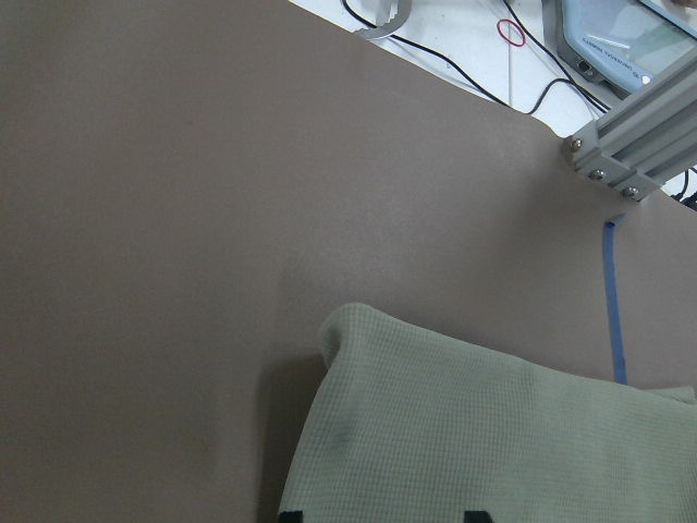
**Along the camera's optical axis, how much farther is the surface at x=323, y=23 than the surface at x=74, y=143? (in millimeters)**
98

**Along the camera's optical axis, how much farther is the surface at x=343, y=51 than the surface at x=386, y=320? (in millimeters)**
112

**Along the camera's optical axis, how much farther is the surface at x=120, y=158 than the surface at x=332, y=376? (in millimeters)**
32

